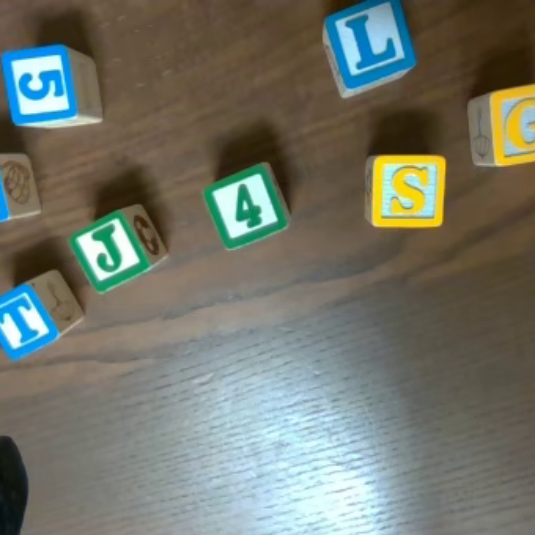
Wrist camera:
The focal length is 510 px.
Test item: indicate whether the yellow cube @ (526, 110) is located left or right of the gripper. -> Right
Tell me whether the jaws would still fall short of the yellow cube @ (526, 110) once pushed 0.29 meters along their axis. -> No
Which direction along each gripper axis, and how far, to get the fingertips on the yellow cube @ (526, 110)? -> Right 0.103 meters, up 0.049 meters and forward 0.143 meters
